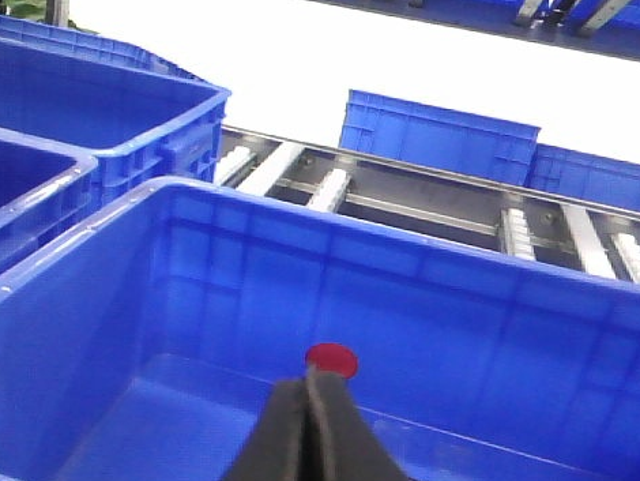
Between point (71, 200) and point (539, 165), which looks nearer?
point (71, 200)

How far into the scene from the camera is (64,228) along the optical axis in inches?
18.44

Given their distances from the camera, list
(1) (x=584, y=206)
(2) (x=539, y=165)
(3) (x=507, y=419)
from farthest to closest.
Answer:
(2) (x=539, y=165), (1) (x=584, y=206), (3) (x=507, y=419)

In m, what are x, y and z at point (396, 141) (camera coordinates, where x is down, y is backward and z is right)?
(-0.180, -1.212, 0.139)

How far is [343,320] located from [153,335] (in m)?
0.153

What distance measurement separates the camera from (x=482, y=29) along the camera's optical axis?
4.681 feet

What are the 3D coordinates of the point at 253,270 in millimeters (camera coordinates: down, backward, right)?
(23, -499, -50)

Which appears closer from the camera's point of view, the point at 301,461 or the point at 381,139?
the point at 301,461

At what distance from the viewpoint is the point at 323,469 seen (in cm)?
8.5

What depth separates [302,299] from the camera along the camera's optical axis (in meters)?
0.499

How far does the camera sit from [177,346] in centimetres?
54.0

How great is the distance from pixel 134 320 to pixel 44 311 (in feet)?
0.433

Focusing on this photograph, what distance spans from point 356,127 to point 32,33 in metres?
0.575

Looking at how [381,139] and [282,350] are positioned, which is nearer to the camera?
[282,350]

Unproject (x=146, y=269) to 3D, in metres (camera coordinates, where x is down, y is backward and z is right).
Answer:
(0.021, -0.486, -0.127)

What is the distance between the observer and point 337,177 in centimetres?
104.6

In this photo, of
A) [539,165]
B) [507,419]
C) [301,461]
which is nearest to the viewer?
[301,461]

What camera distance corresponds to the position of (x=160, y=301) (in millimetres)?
518

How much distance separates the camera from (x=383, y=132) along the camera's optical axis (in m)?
1.212

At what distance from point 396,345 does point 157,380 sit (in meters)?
0.187

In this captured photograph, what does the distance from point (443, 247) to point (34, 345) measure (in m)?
0.266

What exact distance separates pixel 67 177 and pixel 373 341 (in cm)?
24.8

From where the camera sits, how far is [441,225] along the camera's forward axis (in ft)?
3.665
